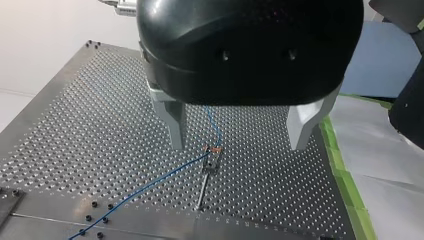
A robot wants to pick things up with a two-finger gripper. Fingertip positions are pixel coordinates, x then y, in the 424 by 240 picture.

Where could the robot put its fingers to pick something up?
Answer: [[199, 154], [225, 165]]

